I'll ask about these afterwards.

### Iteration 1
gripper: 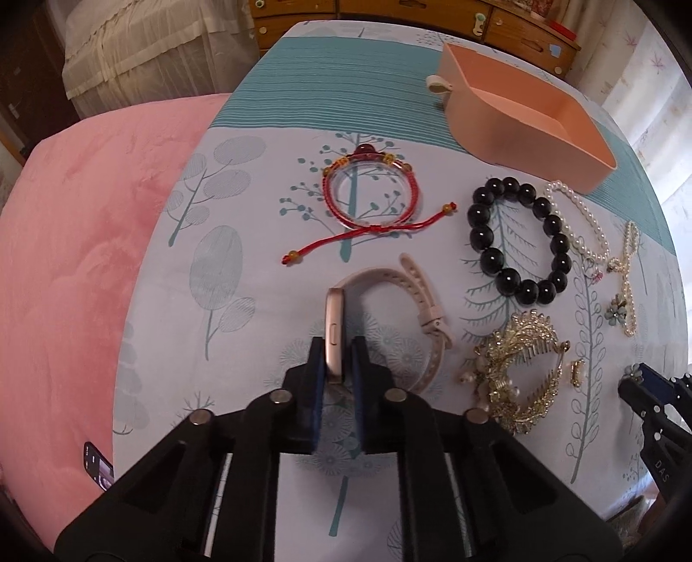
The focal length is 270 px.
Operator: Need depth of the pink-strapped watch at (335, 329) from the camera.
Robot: 0.114 meters
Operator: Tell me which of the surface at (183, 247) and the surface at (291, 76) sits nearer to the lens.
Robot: the surface at (183, 247)
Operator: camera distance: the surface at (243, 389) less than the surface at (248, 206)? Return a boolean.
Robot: true
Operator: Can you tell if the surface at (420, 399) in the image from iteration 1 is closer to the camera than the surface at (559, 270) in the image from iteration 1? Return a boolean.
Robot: true
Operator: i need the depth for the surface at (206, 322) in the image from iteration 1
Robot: 0.136 meters

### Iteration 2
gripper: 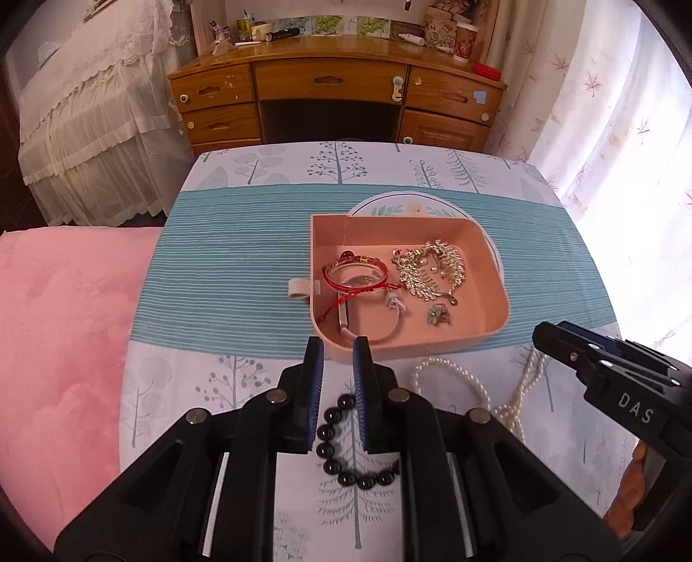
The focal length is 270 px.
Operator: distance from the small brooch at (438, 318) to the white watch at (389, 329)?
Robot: 0.048 meters
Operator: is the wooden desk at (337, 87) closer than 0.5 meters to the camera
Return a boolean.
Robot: false

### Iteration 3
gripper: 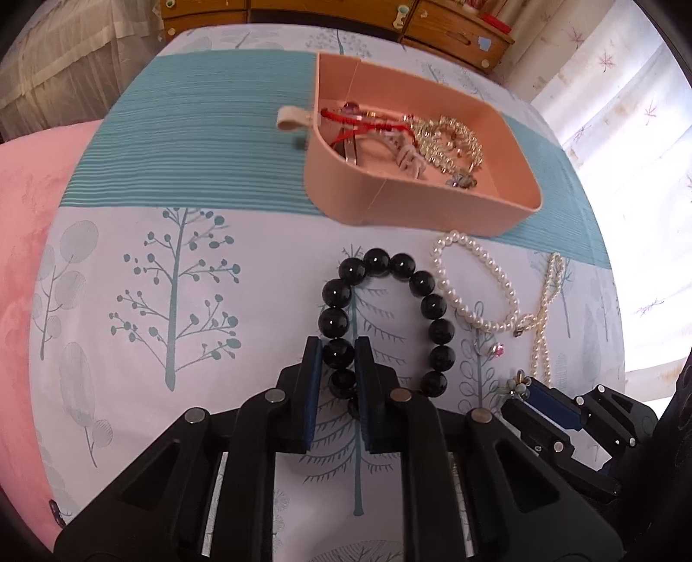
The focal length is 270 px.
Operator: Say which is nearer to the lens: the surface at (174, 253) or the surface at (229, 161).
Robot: the surface at (174, 253)

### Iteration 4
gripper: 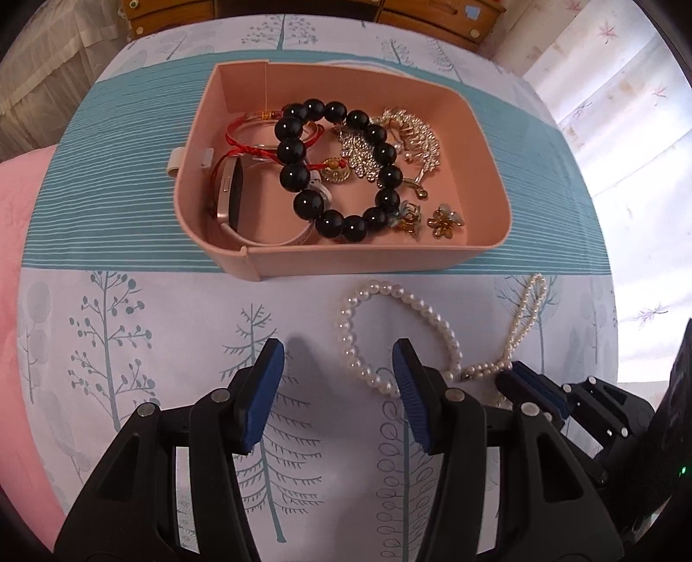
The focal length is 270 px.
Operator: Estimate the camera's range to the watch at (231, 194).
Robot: 0.126 meters
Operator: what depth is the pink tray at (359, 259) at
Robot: 0.124 meters
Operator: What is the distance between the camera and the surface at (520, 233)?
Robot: 0.188 meters

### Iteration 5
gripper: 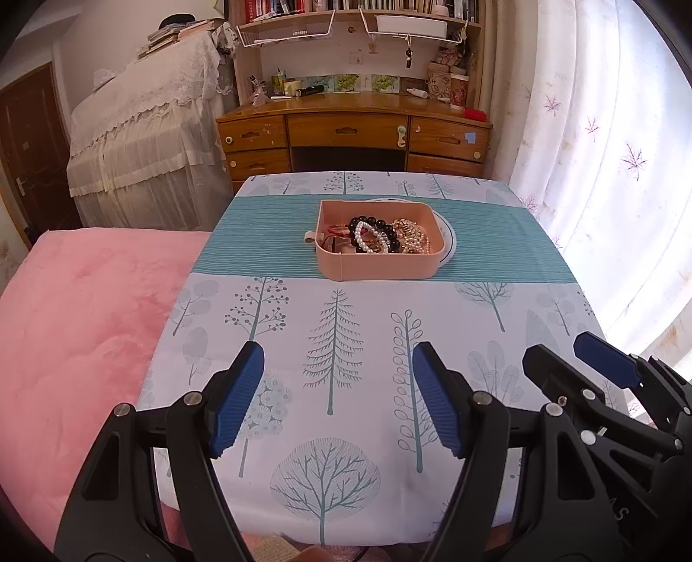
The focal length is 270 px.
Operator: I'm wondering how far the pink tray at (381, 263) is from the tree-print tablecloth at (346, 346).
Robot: 0.115 meters
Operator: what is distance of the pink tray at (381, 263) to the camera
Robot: 0.340 meters
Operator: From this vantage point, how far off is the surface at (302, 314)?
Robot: 0.326 meters
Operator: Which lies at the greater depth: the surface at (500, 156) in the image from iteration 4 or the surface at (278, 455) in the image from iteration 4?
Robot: the surface at (500, 156) in the image from iteration 4
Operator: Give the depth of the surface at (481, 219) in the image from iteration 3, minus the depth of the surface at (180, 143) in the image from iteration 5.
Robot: -0.804 meters

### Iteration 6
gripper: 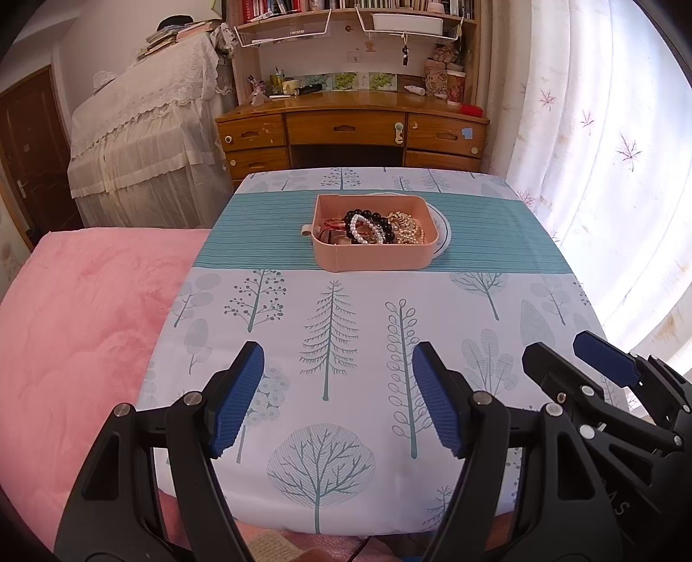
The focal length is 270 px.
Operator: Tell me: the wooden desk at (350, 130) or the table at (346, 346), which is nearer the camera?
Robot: the table
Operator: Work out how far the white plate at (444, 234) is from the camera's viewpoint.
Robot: 0.422 meters
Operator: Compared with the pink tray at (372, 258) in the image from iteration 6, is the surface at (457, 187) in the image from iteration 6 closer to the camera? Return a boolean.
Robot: false
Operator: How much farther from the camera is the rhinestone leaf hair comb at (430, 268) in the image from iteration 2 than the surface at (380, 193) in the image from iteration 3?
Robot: 0.140 meters
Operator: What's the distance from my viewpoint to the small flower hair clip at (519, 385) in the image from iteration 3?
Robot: 0.134 meters
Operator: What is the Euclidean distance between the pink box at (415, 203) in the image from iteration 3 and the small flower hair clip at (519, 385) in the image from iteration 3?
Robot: 0.137 meters
